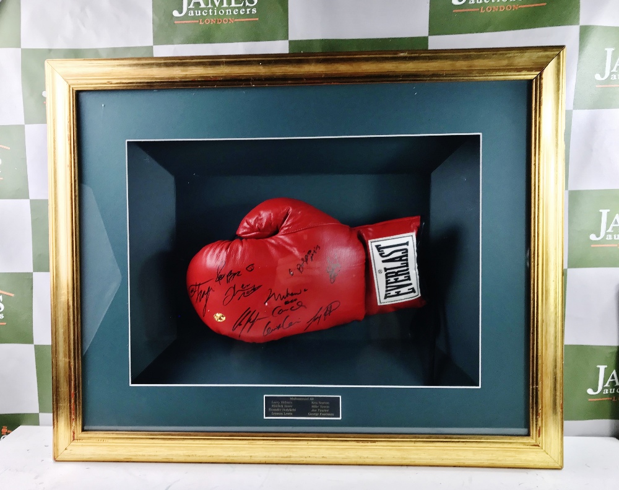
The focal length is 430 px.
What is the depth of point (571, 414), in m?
0.618
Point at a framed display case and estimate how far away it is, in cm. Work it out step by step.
Position in the image: (350, 169)
Opposite edges: (53, 254), (562, 254)
Apparent size = 562 − 53 = 509 px
Actual size ≈ 64.7 cm
Depth = focal length × actual size / apparent size = 430 × 64.7 / 509 = 54.7 cm
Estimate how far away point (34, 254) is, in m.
0.635
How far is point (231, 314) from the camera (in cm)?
56.0
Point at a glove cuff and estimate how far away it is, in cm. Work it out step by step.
Position in the image: (391, 264)
Opposite edges: (391, 220), (391, 310)
Apparent size = 310 − 220 = 90 px
Actual size ≈ 12.1 cm
Depth = focal length × actual size / apparent size = 430 × 12.1 / 90 = 57.8 cm
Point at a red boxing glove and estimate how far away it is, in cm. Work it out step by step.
Position in the image: (298, 274)
Opposite edges: (187, 287), (413, 259)
Apparent size = √((413 − 187)² + (287 − 259)²) = 228 px
Actual size ≈ 30.0 cm
Depth = focal length × actual size / apparent size = 430 × 30.0 / 228 = 56.6 cm
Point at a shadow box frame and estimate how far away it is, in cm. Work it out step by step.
Position in the image: (294, 76)
Opposite edges: (52, 258), (561, 258)
Apparent size = 561 − 52 = 509 px
Actual size ≈ 63.1 cm
Depth = focal length × actual size / apparent size = 430 × 63.1 / 509 = 53.3 cm
